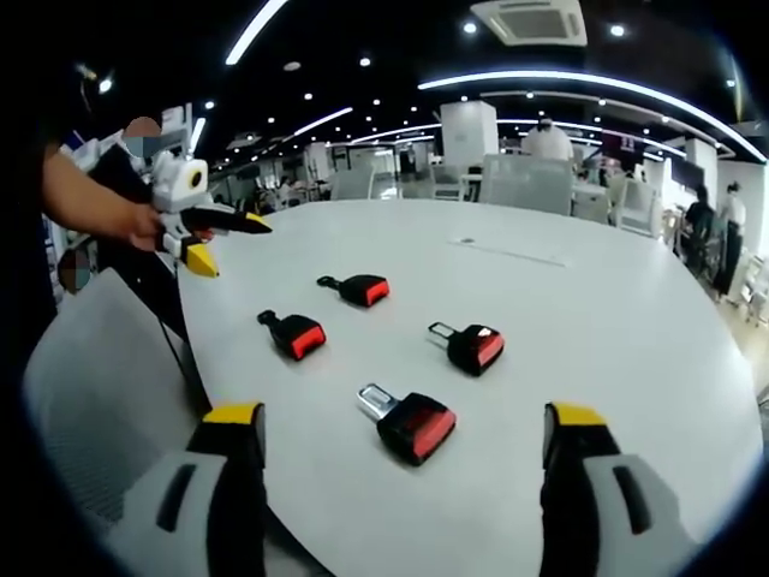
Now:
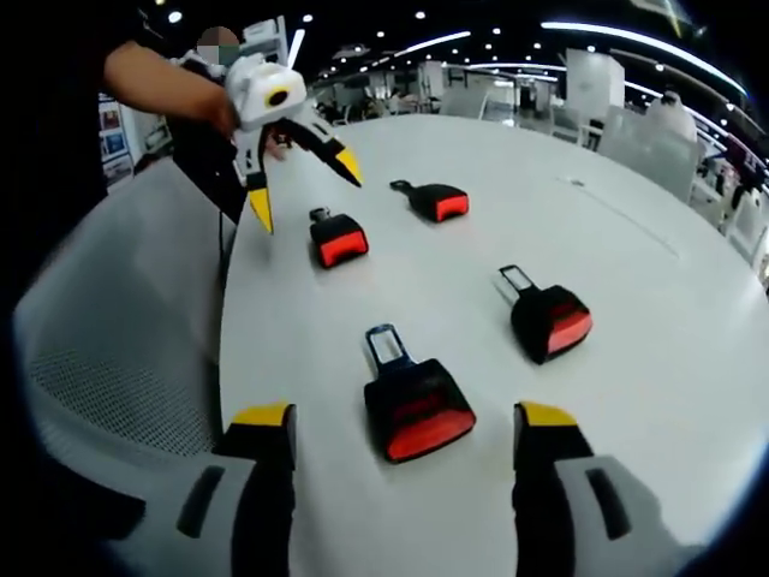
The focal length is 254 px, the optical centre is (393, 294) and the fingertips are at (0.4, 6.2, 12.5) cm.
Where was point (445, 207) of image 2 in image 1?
[372, 293]
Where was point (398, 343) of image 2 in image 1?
[383, 393]
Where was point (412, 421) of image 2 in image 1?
[418, 428]
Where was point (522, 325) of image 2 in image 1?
[456, 357]
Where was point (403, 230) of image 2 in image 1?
[342, 318]
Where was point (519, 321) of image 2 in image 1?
[454, 356]
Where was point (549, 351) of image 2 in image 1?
[481, 366]
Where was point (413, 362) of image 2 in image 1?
[399, 399]
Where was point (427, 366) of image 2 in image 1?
[411, 397]
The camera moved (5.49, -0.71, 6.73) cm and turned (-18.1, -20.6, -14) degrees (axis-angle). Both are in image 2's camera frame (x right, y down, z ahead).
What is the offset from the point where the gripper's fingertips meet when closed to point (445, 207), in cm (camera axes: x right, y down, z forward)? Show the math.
Match in image 1: (372, 293)
Lens distortion: too large to triangulate
Depth ≈ 27.0 cm
Right of the camera ≈ 5.9 cm
Down from the camera ≈ -9.7 cm
Offset = (right, down, depth) - fingertips = (5.9, -9.7, 27.0) - (0.4, 6.2, 12.5) = (5.5, -15.9, 14.5) cm
Would closing now pinch that exact spot? no
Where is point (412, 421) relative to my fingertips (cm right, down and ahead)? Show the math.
Match in image 1: (418, 428)
Lens distortion: small
Without the rotation = (418, 428) rotated by (18.1, 20.6, 14) degrees = (485, 357)
Parallax in x = 485 - 412 = 73 px
Pixels from centre = 485 - 393 = 92 px
Depth = (focal length · move right - pixels from centre · move ahead) / parallax = (254 · 5.49 - 92 · 6.73) / 73 = (1394.46 - 619.16) / 73 = 775.3 / 73 = 10.6 cm
Right of the camera ≈ 0.9 cm
Down from the camera ≈ 5.9 cm
Offset = (right, down, depth) - fingertips = (0.9, 5.9, 10.6) - (0.4, 6.2, 12.5) = (0.5, -0.3, -1.9) cm
Would closing now pinch that exact spot? yes
